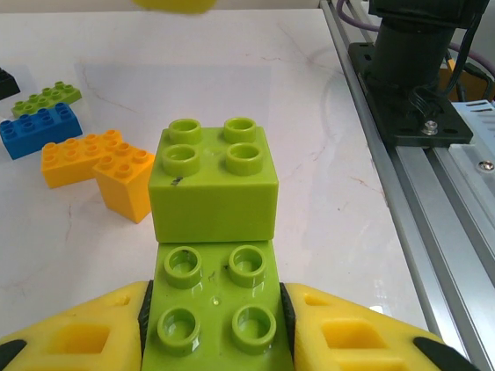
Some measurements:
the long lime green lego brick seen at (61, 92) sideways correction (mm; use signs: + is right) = -167
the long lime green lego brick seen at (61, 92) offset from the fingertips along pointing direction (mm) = 300
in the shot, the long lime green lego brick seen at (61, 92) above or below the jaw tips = above
